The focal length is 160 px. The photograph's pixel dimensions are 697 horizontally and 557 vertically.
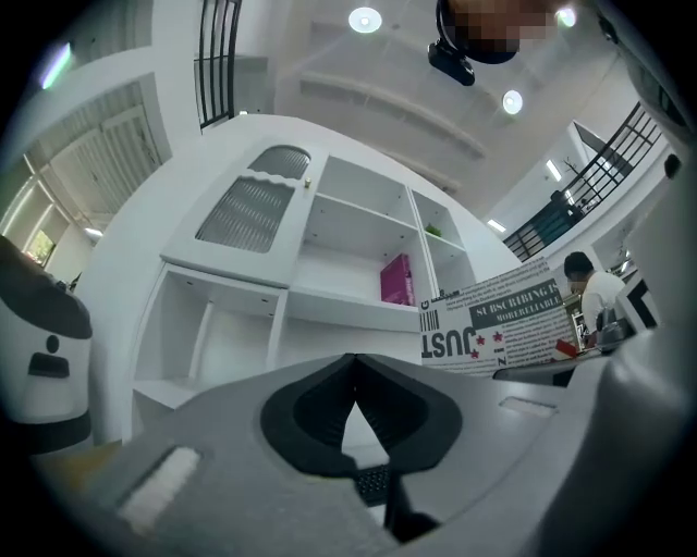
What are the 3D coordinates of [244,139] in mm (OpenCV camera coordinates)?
(-899, -1156, 1011)

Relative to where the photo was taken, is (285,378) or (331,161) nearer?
(285,378)

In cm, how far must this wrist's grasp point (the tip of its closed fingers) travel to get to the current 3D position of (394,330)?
56.0

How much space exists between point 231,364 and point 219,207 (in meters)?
0.46

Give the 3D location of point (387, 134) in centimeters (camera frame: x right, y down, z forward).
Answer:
(83.9, -324.5, 303.6)

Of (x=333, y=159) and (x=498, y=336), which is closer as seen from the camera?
(x=498, y=336)

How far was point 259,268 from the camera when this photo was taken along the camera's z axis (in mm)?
300

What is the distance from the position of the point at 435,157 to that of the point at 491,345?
480.4 cm

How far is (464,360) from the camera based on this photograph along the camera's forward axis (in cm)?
14.8

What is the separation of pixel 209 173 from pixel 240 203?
806 millimetres

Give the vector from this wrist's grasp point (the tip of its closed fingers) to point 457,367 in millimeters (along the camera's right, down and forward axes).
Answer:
(112, 50, 41)

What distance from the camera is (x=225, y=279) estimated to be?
27.7cm

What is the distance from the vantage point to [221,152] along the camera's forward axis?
33.46 inches

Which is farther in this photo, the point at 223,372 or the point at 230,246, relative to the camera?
the point at 223,372

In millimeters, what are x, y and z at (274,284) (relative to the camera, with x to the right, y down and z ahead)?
(-147, 17, 304)

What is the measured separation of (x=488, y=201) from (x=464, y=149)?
1.55 m

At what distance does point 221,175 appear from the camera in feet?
1.21

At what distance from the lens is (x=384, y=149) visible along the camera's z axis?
3.35 m

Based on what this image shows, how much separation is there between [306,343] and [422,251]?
49.7 cm

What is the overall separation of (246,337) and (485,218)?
554.5 centimetres

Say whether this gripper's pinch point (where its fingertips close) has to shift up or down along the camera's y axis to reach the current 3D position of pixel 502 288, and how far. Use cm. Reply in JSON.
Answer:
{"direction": "up", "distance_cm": 3.9}

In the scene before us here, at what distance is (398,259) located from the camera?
622 mm

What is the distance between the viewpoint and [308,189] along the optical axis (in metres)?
0.45

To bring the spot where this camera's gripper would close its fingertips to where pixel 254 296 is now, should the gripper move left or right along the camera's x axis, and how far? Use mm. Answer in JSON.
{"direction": "left", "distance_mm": 209}

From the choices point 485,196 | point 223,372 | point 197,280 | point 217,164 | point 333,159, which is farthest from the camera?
point 485,196

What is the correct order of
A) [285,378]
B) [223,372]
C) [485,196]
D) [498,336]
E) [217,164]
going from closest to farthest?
[285,378], [498,336], [223,372], [217,164], [485,196]

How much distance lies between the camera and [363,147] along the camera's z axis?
1.63 meters
